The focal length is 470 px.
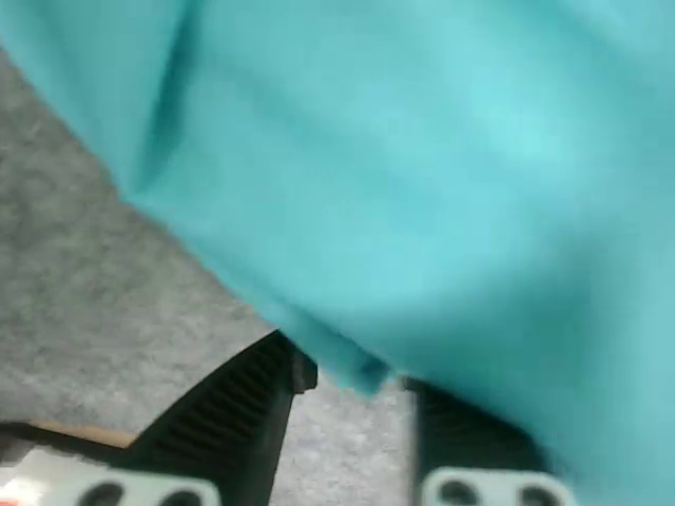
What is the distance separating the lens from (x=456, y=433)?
88 millimetres

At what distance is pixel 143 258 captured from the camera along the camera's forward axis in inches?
4.96

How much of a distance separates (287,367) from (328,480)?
9.3 centimetres

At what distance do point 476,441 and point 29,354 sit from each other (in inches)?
6.04

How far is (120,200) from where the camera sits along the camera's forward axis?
11.5cm

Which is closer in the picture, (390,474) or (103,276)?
(103,276)

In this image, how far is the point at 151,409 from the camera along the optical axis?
17.6 cm

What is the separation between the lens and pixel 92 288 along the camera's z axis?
0.136 metres

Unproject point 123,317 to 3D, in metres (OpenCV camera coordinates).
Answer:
(-0.067, 0.019, 0.143)

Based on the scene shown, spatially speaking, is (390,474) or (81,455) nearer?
(390,474)

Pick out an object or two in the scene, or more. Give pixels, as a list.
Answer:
- teal shirt [422,179]

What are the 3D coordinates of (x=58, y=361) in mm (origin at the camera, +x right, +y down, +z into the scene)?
(-99, 37, 164)

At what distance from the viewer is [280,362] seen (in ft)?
0.373

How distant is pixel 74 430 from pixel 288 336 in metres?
0.135

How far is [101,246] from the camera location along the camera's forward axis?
125 millimetres

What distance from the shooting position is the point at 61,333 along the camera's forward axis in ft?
0.501

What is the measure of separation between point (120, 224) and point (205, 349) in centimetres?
4.8

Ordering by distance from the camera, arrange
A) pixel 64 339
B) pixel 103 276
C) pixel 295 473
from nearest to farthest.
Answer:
pixel 103 276, pixel 64 339, pixel 295 473
